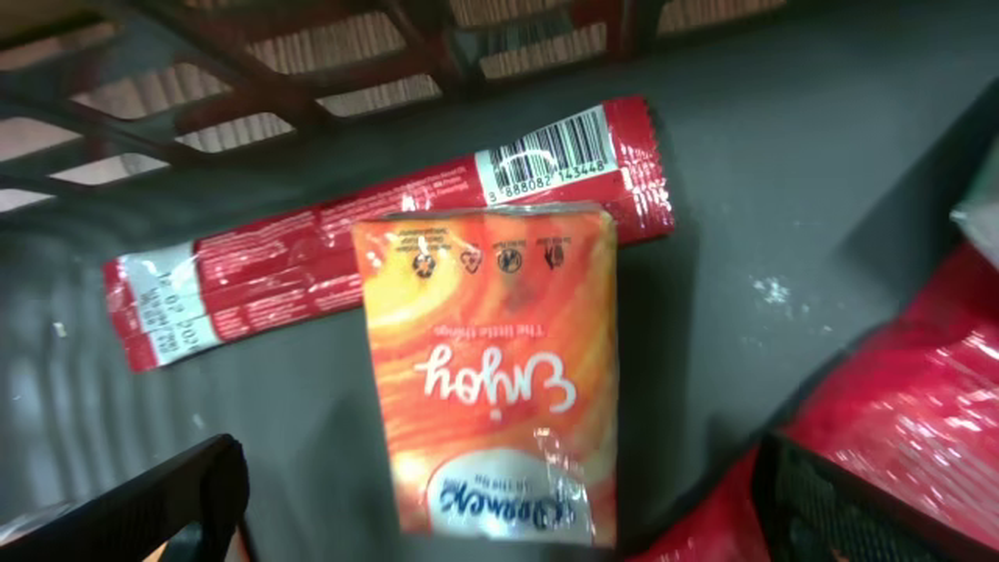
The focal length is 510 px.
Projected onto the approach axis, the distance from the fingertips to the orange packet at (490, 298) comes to 1.6 centimeters.
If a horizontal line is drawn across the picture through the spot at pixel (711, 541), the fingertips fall above it.
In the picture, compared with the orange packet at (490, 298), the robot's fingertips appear lower.
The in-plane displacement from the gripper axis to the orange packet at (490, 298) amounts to 0.1 centimeters left and 2.6 centimeters up.
